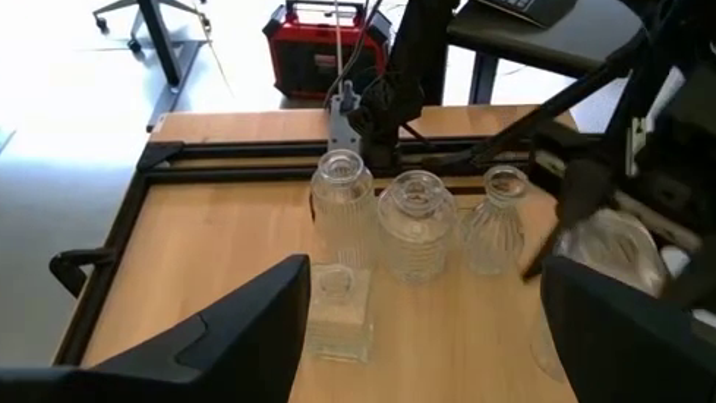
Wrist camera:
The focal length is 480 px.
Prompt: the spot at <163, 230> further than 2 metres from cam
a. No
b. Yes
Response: a

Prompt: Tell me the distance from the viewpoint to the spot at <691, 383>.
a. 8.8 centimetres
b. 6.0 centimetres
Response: b

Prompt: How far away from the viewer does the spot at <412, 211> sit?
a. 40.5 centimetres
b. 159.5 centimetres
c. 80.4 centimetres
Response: a

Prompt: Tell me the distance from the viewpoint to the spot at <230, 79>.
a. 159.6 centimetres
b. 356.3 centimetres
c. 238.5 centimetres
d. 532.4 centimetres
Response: c

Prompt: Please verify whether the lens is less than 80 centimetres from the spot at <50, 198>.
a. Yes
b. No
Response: b

